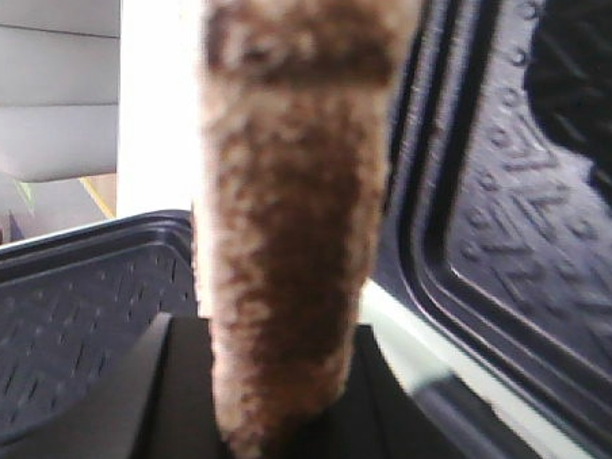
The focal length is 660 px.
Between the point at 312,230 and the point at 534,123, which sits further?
the point at 534,123

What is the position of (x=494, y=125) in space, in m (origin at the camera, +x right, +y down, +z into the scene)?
(0.059, -0.032, 0.211)

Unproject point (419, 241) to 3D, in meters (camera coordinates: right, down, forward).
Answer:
(0.040, 0.004, 0.238)

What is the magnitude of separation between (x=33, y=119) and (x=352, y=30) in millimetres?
1174

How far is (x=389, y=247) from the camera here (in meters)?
0.251

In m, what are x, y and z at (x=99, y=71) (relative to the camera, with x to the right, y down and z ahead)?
(-0.370, -0.284, 1.168)

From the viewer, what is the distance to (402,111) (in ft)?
0.784

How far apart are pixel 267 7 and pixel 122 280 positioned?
250 mm

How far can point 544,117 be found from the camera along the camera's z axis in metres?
0.196

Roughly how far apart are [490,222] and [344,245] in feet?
0.514

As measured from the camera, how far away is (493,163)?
21.2 cm

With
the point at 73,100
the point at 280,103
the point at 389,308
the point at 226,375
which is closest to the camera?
the point at 280,103

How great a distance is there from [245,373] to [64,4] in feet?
3.782

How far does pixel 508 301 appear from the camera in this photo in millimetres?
212

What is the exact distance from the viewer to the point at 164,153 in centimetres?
57.4

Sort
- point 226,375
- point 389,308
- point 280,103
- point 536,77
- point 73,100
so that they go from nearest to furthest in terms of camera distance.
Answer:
point 280,103 < point 226,375 < point 536,77 < point 389,308 < point 73,100

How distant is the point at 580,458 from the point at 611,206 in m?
0.070

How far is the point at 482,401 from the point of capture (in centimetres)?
22.0

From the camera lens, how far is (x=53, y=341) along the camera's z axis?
0.255m

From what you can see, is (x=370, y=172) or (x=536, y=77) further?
(x=536, y=77)

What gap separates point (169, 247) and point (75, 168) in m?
0.889

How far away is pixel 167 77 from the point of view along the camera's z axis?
0.554 meters
